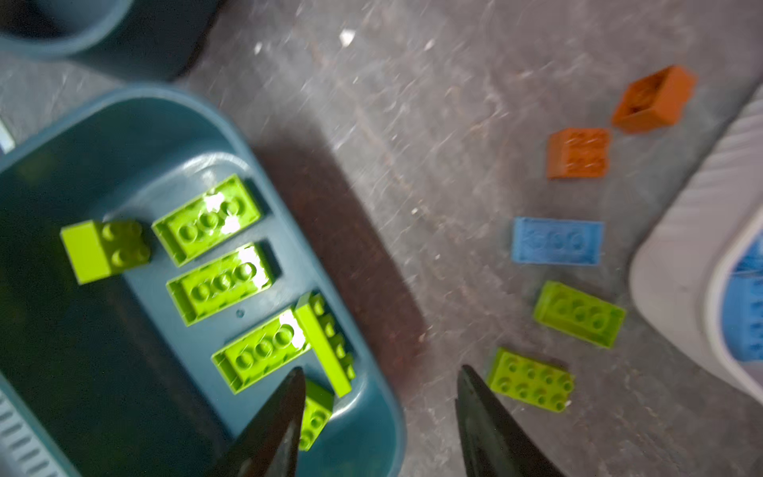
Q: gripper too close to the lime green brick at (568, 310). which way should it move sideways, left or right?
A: left
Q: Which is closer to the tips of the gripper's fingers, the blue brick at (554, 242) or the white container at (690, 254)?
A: the blue brick
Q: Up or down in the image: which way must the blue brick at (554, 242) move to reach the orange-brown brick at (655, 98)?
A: up
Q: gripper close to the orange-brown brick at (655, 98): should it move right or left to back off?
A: left
